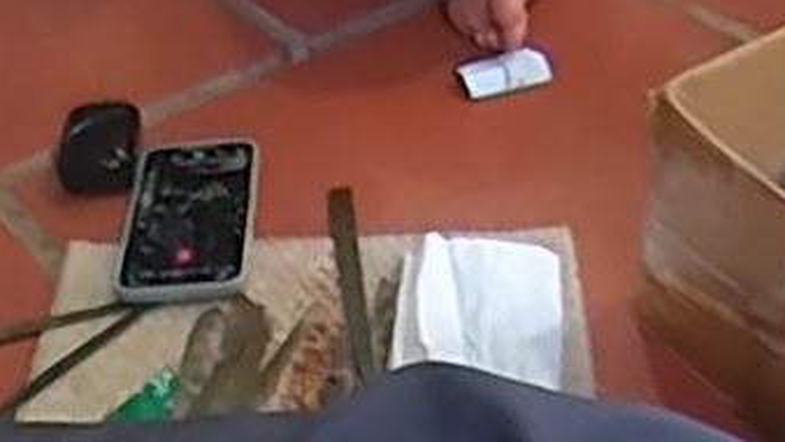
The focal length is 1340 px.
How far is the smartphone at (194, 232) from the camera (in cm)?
84.2
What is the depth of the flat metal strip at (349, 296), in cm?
80.5
